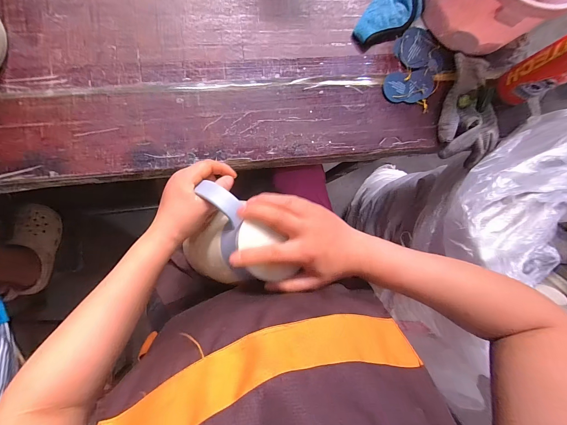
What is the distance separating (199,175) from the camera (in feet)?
1.132

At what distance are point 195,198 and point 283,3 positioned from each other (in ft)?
1.235

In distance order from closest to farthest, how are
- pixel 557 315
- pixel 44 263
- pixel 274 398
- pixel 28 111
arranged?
pixel 274 398, pixel 557 315, pixel 28 111, pixel 44 263

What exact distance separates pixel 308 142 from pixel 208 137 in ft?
0.537

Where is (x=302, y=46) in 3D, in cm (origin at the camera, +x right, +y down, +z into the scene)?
(3.2, -28.2, 46.1)

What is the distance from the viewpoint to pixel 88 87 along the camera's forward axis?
0.405 metres

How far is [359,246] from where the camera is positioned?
12.56 inches

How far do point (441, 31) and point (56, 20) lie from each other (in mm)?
613

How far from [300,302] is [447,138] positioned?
0.407 meters

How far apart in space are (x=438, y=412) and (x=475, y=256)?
0.277 metres

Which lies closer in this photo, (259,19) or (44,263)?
(259,19)

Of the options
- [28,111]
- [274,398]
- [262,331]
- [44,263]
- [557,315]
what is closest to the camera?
[274,398]

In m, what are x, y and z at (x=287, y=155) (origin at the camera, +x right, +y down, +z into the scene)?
(0.006, -0.096, 0.451)

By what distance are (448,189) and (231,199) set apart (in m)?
0.456

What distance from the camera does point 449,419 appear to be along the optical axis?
0.200m

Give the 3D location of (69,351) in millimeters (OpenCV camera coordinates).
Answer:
(-205, 133, 257)

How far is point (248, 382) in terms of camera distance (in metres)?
0.186

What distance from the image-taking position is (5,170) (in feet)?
1.246

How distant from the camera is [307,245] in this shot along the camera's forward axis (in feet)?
0.955

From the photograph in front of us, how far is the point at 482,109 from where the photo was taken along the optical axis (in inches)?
19.46

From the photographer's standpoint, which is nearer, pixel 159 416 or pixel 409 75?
pixel 159 416

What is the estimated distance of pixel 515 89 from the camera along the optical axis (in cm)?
48.5

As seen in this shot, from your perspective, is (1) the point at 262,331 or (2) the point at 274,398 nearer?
(2) the point at 274,398
